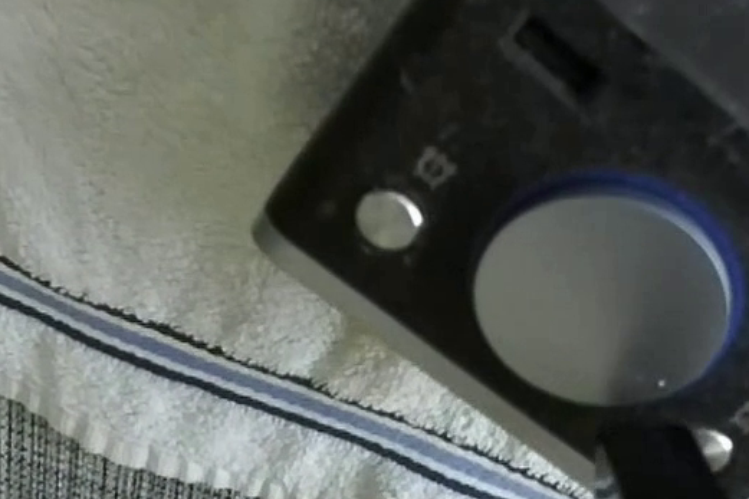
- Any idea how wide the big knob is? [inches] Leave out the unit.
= 1.5
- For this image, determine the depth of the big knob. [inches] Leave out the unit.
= 6.3
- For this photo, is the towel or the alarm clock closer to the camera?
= alarm clock
